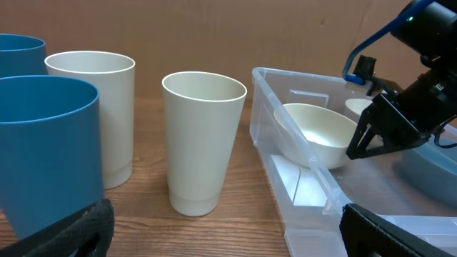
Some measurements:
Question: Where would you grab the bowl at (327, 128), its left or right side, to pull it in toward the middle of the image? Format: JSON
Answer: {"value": "left"}

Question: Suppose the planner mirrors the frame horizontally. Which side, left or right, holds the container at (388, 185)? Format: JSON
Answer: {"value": "left"}

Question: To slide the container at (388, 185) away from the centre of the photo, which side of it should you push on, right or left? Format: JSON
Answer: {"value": "left"}

